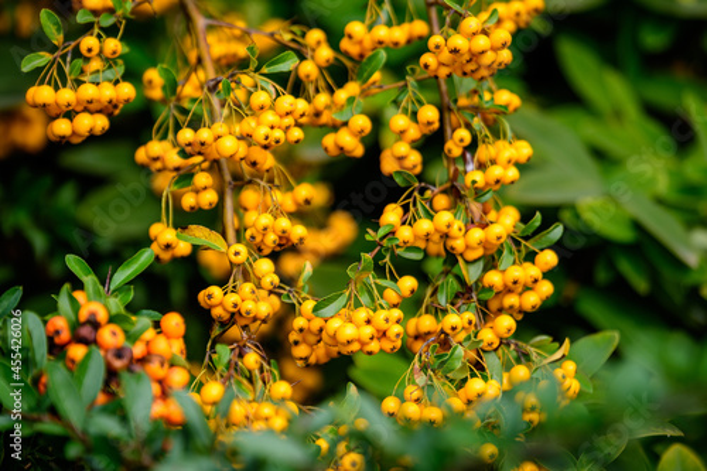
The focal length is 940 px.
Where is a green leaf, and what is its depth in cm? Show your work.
Location: (584, 71)
Endpoints: (563, 34), (608, 115)
Size in pixels = √((608 − 563)² + (115 − 34)²) = 93 px
Real size ≈ 5.0 cm
Distance from the camera = focal length × real size ÷ size in pixels = 940 × 5.0 ÷ 93 = 50.5 cm
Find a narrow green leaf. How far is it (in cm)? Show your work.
Location: (662, 227)
Endpoints: (631, 195), (699, 260)
Size in pixels = √((699 − 631)² + (260 − 195)²) = 94 px
Real size ≈ 4.3 cm
Distance from the camera = focal length × real size ÷ size in pixels = 940 × 4.3 ÷ 94 = 43.0 cm
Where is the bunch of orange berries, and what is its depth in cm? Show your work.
Location: (123, 354)
Endpoints: (47, 321), (190, 381)
Size in pixels = √((190 − 47)² + (381 − 321)²) = 155 px
Real size ≈ 5.2 cm
Distance from the camera = focal length × real size ÷ size in pixels = 940 × 5.2 ÷ 155 = 31.5 cm
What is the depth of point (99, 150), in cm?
51.3
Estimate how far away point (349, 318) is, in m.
0.34
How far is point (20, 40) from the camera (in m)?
0.52
